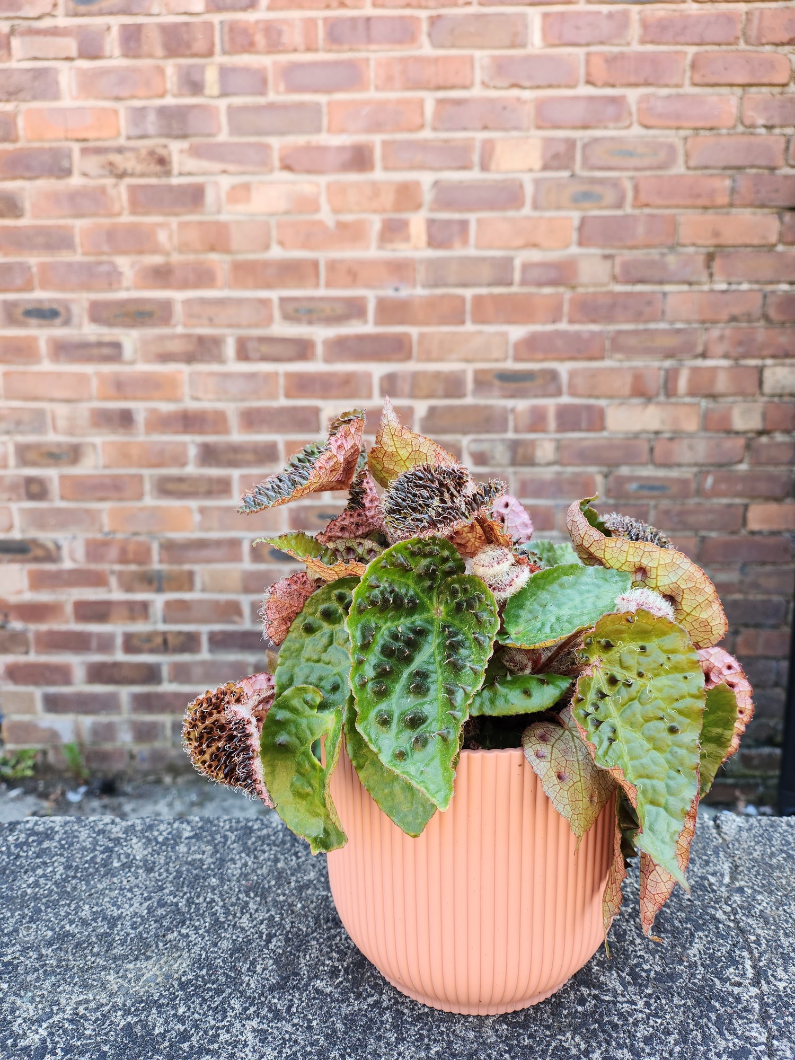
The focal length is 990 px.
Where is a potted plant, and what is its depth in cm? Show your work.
Pixel: (476, 717)
Endpoints: (340, 416), (586, 959)
Apparent span = √((586 − 340)² + (959 − 416)²) = 596 px
Real span ≈ 29.1 cm
Distance from the camera = focal length × real span ÷ apparent span = 990 × 29.1 ÷ 596 = 48.3 cm
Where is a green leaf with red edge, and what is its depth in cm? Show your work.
Pixel: (644, 721)
Endpoints: (627, 615), (685, 886)
Apparent span = √((685 − 627)² + (886 − 615)²) = 277 px
Real span ≈ 12.7 cm
Distance from the camera = focal length × real span ÷ apparent span = 990 × 12.7 ÷ 277 = 45.4 cm
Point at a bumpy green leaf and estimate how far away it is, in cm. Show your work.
Pixel: (420, 658)
Endpoints: (415, 785), (422, 539)
Apparent span = √((422 − 415)² + (785 − 539)²) = 246 px
Real span ≈ 11.5 cm
Distance from the camera = focal length × real span ÷ apparent span = 990 × 11.5 ÷ 246 = 46.3 cm
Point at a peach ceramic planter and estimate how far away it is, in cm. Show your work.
Pixel: (471, 889)
Endpoints: (329, 862), (601, 912)
Apparent span = √((601 − 329)² + (912 − 862)²) = 277 px
Real span ≈ 13.8 cm
Distance from the camera = focal length × real span ÷ apparent span = 990 × 13.8 ÷ 277 = 49.3 cm
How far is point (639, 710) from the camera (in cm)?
45.6
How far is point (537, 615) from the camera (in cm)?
47.4
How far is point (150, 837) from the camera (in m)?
0.704
